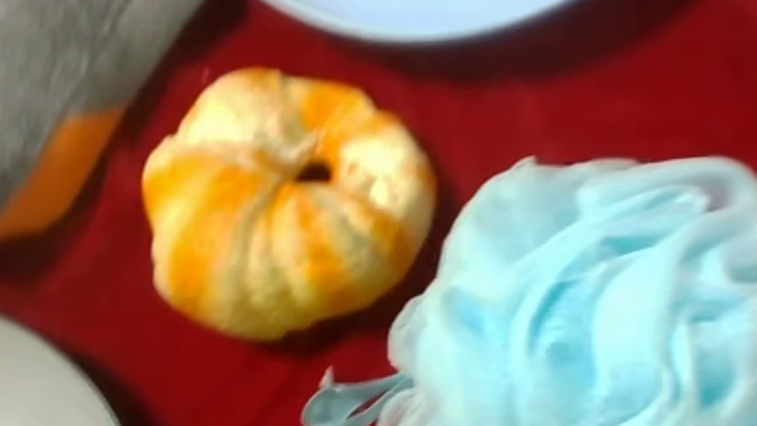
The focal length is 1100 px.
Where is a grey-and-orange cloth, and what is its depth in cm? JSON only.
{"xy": [33, 29], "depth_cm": 42.4}
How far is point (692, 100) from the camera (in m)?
0.414
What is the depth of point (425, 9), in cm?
42.9
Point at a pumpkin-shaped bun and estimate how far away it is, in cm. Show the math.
Position in the image: (270, 250)
Edges: (144, 180), (425, 238)
Apparent size = sqrt((425 - 144)^2 + (238 - 180)^2) = 287 px
Physical size: about 10.6 cm
Distance = focal length * physical size / apparent size = 1100 * 10.6 / 287 = 40.6 cm
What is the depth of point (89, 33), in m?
0.432
